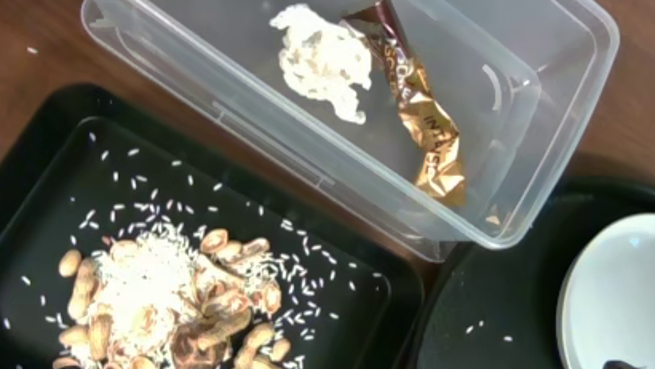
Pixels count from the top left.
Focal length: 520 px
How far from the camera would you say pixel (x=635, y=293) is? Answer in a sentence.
Pixel (x=635, y=293) lies at roughly 42.6 centimeters from the camera.
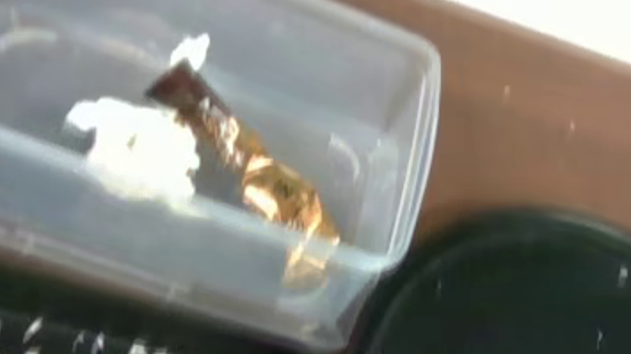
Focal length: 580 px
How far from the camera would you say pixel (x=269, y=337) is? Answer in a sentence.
Pixel (x=269, y=337) lies at roughly 33.7 centimeters from the camera.
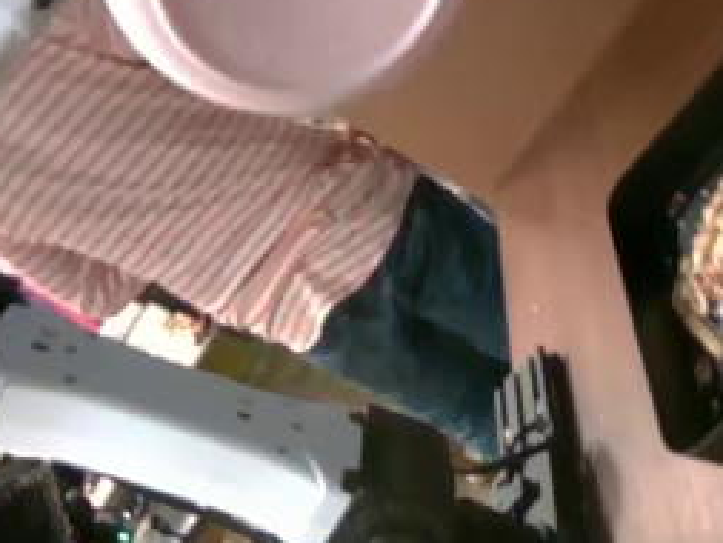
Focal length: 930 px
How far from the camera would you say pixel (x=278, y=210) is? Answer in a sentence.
Pixel (x=278, y=210) lies at roughly 123.5 centimeters from the camera.
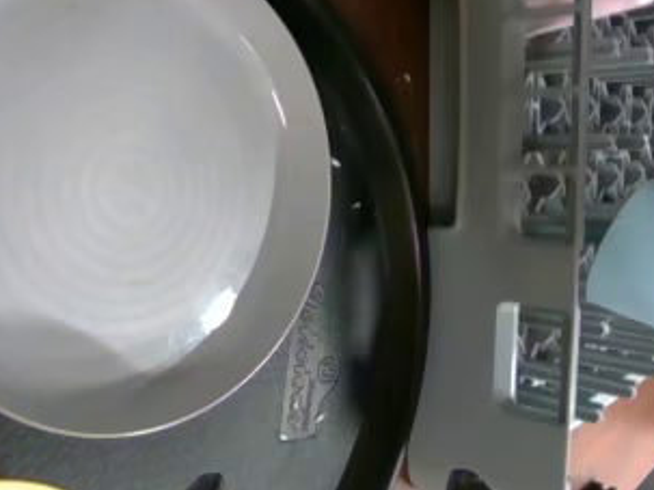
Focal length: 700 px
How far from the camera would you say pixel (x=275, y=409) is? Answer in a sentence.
Pixel (x=275, y=409) lies at roughly 34.7 centimeters from the camera.
